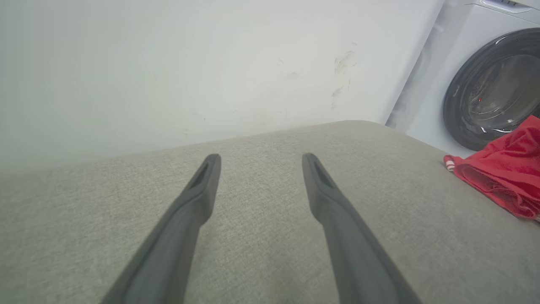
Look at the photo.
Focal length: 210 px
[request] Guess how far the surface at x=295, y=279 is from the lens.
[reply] approximately 13.9 cm
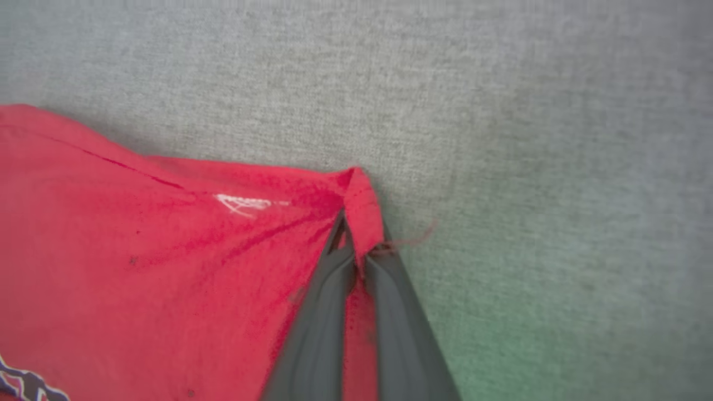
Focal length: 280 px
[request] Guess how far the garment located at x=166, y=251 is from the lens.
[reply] approximately 11.0 cm
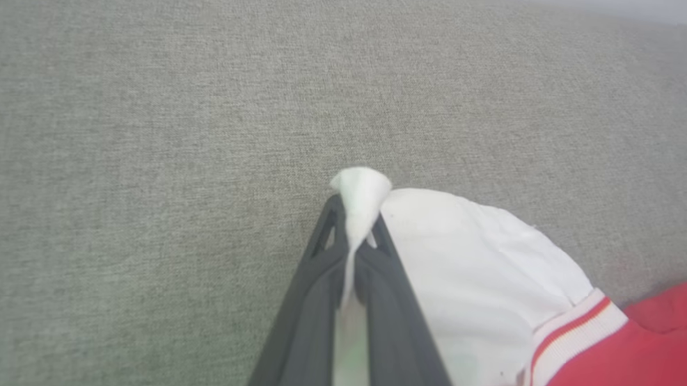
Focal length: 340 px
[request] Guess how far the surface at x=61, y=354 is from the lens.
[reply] approximately 12.9 cm
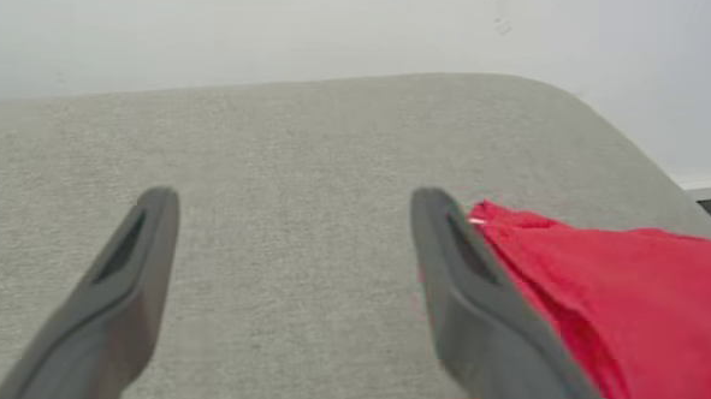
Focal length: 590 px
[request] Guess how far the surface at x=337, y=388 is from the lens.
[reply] approximately 24.4 cm
